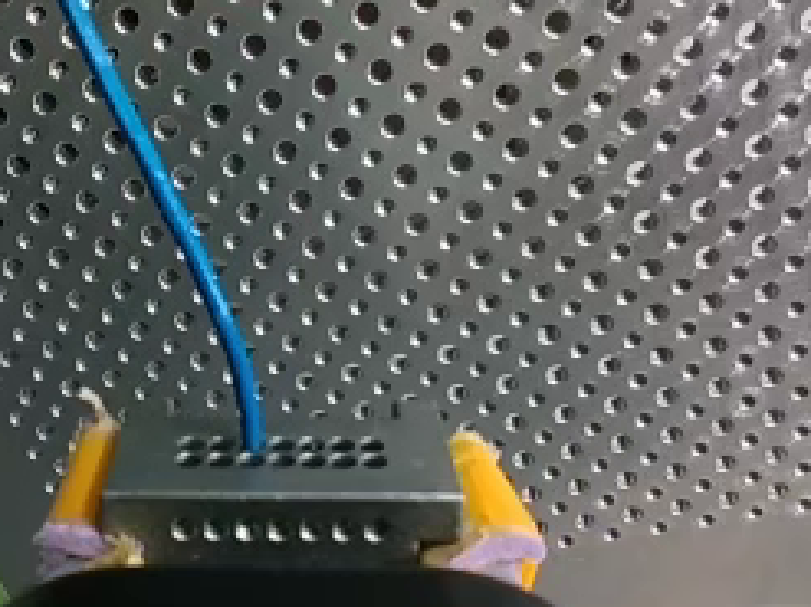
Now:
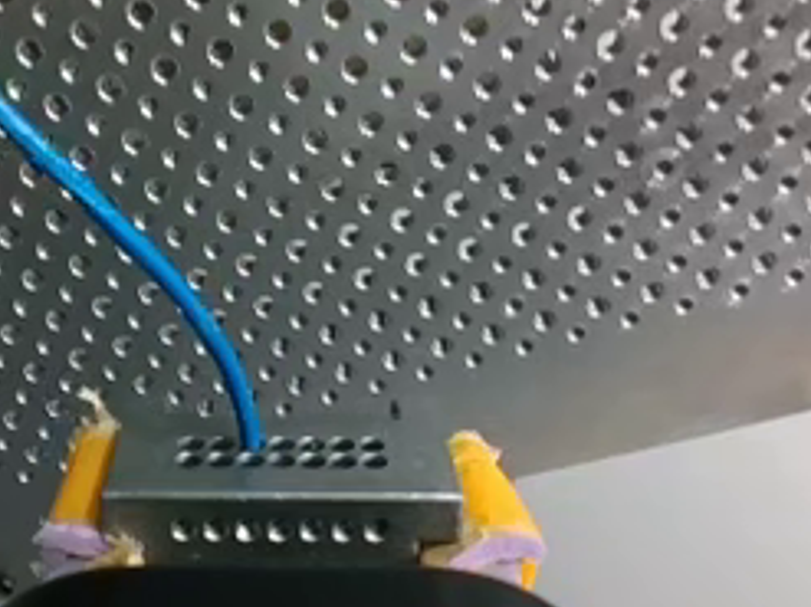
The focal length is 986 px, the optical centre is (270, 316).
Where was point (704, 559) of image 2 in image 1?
out of view
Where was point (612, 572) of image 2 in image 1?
out of view
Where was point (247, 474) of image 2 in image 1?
on the gripper
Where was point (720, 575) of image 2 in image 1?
out of view
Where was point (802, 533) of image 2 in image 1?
out of view
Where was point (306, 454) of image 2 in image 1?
on the gripper
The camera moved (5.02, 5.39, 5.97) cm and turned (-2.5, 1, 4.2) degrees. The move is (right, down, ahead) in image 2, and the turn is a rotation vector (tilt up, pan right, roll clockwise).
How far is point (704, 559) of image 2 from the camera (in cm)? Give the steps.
In image 1: out of view, so can't triangulate
Depth ≈ 45.2 cm
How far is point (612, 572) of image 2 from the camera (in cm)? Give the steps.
In image 1: out of view, so can't triangulate
Depth ≈ 45.9 cm
